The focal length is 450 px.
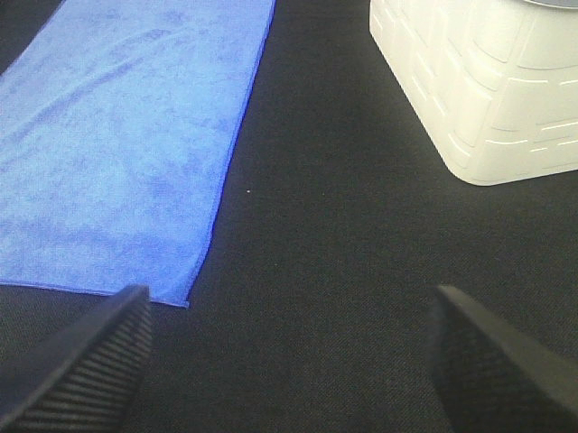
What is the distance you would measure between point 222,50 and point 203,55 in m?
0.026

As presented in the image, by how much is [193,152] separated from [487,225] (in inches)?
12.04

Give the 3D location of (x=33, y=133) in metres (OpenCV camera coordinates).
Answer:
(-0.291, -0.077, 0.519)

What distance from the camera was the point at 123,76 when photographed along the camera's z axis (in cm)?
57.6

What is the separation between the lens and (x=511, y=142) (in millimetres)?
395

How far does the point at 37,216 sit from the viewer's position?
449mm

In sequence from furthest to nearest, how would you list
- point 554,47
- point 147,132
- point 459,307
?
point 147,132 → point 554,47 → point 459,307

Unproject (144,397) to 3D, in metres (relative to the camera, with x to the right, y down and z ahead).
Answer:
(-0.108, 0.146, 0.339)

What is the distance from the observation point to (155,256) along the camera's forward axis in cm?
41.3

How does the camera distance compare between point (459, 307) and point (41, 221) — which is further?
point (41, 221)

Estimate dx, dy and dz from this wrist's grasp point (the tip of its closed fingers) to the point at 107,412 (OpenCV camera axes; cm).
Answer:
(-3.7, 1.2, -2.7)

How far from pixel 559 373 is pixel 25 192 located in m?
0.506

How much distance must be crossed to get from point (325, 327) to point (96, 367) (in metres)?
0.294

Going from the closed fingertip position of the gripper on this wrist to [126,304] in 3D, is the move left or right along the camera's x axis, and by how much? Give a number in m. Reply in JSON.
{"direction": "left", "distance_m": 0.037}

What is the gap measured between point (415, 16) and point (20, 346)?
45.9 cm

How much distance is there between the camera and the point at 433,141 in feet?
1.571

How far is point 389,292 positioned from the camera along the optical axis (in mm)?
382

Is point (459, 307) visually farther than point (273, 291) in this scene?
No

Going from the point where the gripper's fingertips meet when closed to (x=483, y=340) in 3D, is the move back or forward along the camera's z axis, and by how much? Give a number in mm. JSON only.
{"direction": "back", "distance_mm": 29}

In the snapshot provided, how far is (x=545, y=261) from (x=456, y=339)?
0.346m

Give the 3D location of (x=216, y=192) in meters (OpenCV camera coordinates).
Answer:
(-0.074, -0.008, 0.458)

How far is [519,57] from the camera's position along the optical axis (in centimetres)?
32.3

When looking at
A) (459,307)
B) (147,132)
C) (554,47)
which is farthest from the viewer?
(147,132)

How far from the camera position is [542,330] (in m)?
0.357

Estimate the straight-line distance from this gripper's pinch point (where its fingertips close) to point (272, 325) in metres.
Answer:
0.258

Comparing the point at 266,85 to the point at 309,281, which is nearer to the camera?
the point at 309,281

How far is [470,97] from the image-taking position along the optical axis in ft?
1.249
